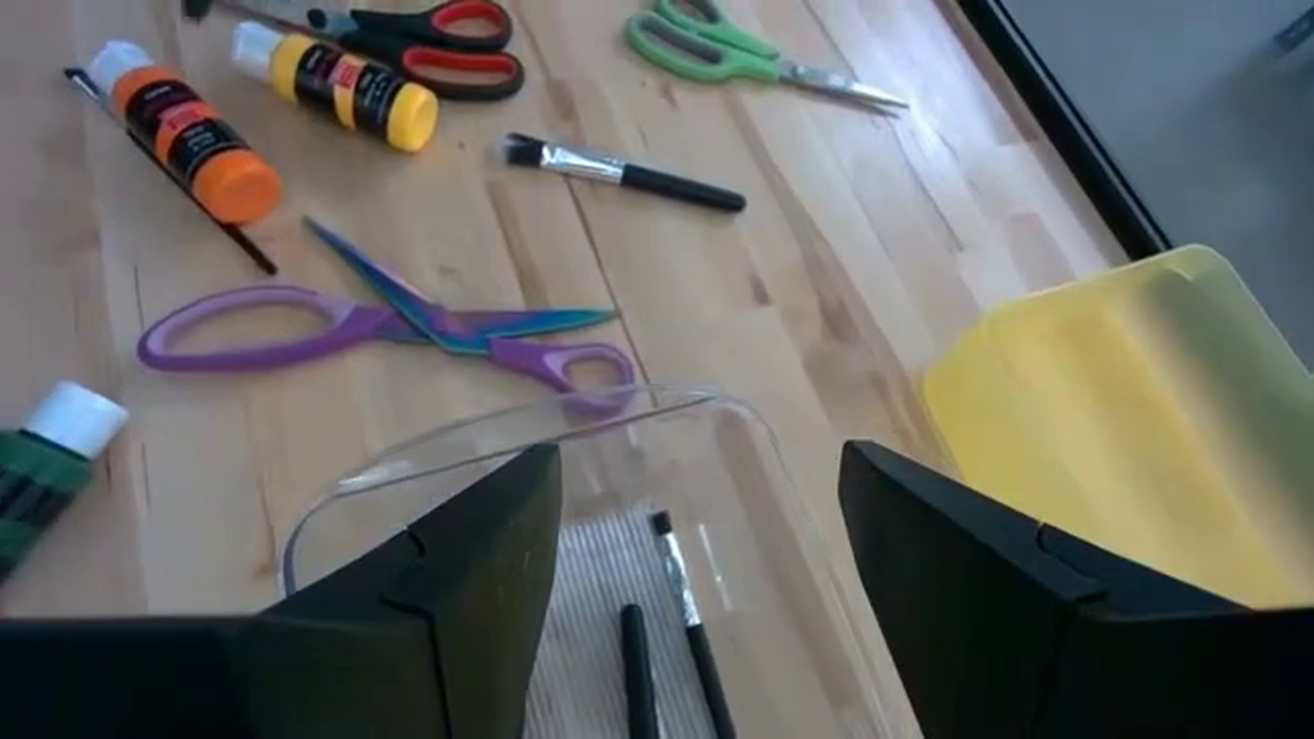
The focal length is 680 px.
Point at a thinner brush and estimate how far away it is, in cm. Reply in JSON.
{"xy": [530, 152], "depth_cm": 36.9}
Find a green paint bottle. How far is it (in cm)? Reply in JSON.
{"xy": [52, 448], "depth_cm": 24.4}
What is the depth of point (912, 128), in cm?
45.7
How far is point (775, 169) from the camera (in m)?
0.413
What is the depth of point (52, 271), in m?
0.293
